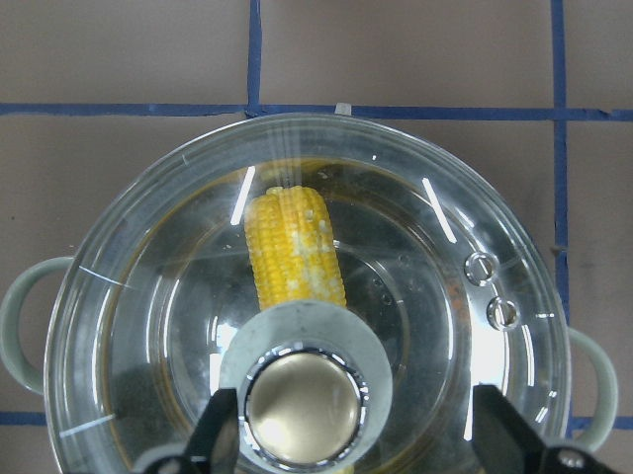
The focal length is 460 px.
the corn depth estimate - 25.5cm
